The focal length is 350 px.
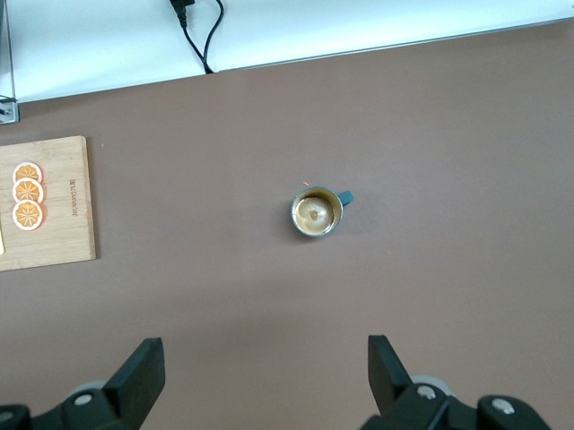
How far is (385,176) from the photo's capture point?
0.644 meters

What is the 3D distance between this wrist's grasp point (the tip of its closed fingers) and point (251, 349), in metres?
0.508

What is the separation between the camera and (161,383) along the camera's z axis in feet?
0.484

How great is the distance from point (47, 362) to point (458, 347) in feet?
2.503

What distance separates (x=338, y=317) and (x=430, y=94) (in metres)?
0.450

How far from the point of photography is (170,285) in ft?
2.125

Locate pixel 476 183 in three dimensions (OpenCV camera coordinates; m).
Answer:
(0.345, -0.061, 0.635)

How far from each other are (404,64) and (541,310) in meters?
0.513

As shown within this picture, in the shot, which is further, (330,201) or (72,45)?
(72,45)

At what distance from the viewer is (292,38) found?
65.8 cm

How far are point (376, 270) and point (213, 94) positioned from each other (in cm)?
45.3

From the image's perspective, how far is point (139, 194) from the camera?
661 millimetres

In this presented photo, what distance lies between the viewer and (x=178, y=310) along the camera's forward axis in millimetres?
644

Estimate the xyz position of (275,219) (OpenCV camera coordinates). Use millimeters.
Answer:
(-25, 5, 648)

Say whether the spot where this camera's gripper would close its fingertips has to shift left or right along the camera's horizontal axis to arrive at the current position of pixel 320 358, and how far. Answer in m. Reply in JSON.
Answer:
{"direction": "right", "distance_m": 0.068}

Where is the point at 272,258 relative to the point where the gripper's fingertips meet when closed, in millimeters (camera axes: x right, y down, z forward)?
(-21, 18, 480)

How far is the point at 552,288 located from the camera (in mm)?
617

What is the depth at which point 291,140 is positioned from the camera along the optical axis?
656 millimetres

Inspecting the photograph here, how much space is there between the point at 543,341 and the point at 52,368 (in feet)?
2.956

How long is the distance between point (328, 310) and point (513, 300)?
33.2 centimetres

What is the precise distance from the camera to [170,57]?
0.665m

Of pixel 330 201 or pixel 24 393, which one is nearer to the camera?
pixel 330 201

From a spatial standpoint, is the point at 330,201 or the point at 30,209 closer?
the point at 330,201

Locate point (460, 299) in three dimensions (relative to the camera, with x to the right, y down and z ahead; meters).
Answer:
(0.309, 0.151, 0.623)

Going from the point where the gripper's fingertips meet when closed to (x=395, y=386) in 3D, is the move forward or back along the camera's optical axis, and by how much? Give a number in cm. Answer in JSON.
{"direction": "back", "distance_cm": 5.1}
